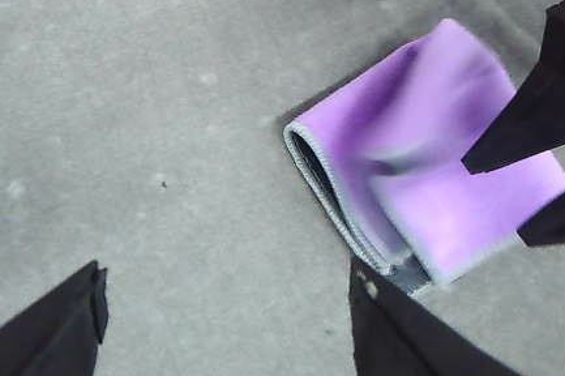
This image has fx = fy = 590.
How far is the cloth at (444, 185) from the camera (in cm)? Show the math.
True size ≈ 12.8 cm
Edge pixels: (370, 69), (488, 254)
Apparent size = √((488 − 370)² + (254 − 69)²) = 219 px
Distance = focal length × true size ÷ apparent size = 590 × 12.8 ÷ 219 = 34.5 cm
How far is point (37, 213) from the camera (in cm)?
32.9
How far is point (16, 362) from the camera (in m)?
0.09
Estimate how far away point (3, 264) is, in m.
0.32
